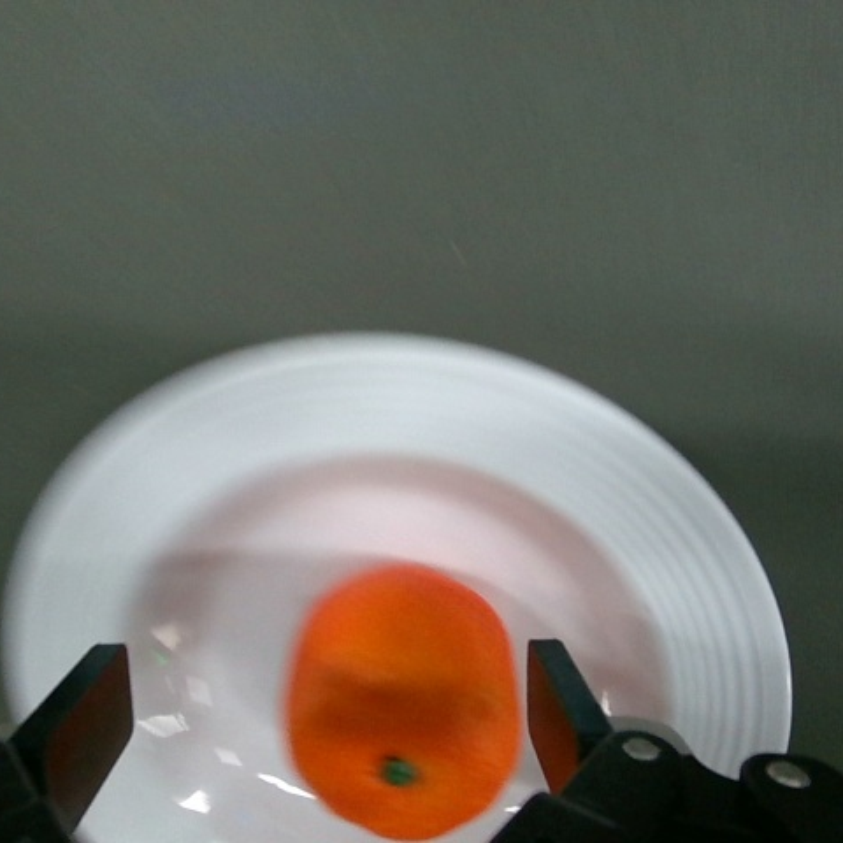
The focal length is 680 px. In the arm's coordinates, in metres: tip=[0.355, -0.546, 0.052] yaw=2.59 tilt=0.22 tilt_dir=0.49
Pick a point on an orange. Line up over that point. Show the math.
Orange: at (404, 701)
Spot straight below the gripper: (340, 650)
Offset right in the picture ≈ 0.017 m
Offset up in the picture ≈ -0.008 m
Picture right, in the arm's axes = (cos(yaw), sin(yaw)) = (cos(2.59), sin(2.59)) = (-0.852, 0.524)
Picture up, in the arm's axes = (-sin(yaw), cos(yaw)) = (-0.524, -0.852)
Move = offset right · picture right + offset up · picture up = 0.017 · (-0.852, 0.524) + (-0.008) · (-0.524, -0.852) = (-0.010, 0.016) m
Target = tip + move = (0.355, -0.546) + (-0.010, 0.016) = (0.345, -0.530) m
Distance to move = √((-0.010)² + 0.016²) = 0.019 m
Already lined up (within 0.02 m)? 0.019 < 0.02, so yes
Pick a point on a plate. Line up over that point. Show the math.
Plate: at (652, 525)
Spot straight below the gripper: (340, 650)
Offset right in the picture ≈ 0.081 m
Offset up in the picture ≈ 0.028 m
Picture right, in the arm's axes = (cos(yaw), sin(yaw)) = (cos(2.59), sin(2.59)) = (-0.852, 0.524)
Picture up, in the arm's axes = (-sin(yaw), cos(yaw)) = (-0.524, -0.852)
Move = offset right · picture right + offset up · picture up = 0.081 · (-0.852, 0.524) + 0.028 · (-0.524, -0.852) = (-0.084, 0.019) m
Target = tip + move = (0.355, -0.546) + (-0.084, 0.019) = (0.271, -0.527) m
Distance to move = √((-0.084)² + 0.019²) = 0.086 m
Already lined up (within 0.02 m)? 0.086 ≥ 0.02, so no
